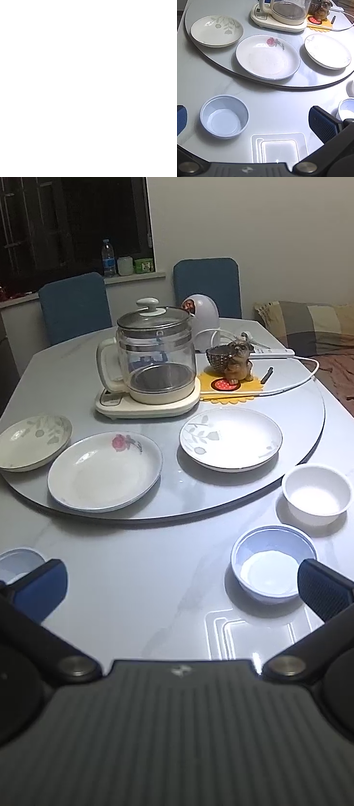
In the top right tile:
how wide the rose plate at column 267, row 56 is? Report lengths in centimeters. My estimate is 20.7 cm.
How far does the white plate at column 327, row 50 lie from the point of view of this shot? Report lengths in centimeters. 76.1 cm or so.
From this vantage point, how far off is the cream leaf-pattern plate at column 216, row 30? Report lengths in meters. About 0.776 m from the camera.
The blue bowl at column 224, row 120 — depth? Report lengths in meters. I'd say 0.523 m.
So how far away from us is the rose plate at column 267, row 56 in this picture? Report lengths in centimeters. About 65.6 cm from the camera.
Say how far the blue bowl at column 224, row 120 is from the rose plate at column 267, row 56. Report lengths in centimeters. It comes to 25.3 cm.
